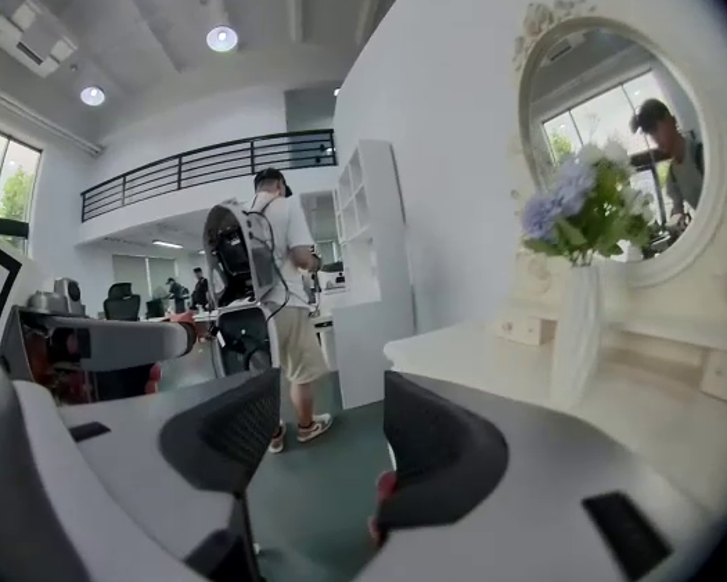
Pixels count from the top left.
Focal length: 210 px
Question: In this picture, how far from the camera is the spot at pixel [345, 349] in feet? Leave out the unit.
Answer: 4.8

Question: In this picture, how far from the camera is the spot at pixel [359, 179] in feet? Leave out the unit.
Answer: 5.2

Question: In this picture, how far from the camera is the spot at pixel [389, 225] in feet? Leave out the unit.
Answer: 4.7

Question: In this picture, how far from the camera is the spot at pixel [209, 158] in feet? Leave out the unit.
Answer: 10.0

